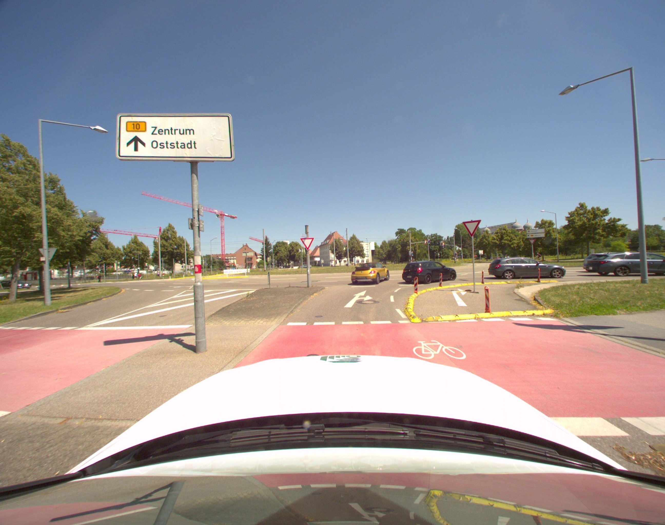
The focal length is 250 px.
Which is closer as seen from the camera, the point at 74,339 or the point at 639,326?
the point at 639,326

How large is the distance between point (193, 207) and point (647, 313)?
35.0 ft

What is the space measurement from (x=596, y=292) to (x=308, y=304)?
413 inches

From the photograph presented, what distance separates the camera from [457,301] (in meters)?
8.78

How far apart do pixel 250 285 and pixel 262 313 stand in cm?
1283

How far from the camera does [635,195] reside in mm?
10971

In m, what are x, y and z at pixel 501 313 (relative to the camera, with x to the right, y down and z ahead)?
(4.38, 1.38, 6.61)

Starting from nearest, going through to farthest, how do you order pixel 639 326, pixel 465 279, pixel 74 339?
pixel 639 326 < pixel 74 339 < pixel 465 279

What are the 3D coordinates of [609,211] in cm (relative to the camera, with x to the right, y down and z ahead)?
(4521, -811, 4128)

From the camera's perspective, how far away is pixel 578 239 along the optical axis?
45.5 metres

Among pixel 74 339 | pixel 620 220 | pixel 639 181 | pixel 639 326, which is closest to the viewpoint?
pixel 639 326

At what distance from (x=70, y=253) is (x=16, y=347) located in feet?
82.0

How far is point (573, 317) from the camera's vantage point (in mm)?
6080

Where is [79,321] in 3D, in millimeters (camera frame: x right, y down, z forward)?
(-8913, 2065, 8605)

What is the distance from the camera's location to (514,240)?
203ft

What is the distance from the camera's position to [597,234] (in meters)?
42.0

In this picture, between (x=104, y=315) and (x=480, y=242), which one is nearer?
(x=104, y=315)

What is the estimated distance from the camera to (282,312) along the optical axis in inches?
292

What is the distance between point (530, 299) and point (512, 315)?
9.63 feet

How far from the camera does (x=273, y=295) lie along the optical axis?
1098 cm

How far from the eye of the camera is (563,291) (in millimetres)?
9351

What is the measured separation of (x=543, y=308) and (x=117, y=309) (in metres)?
16.2

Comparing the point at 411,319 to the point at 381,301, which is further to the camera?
the point at 381,301
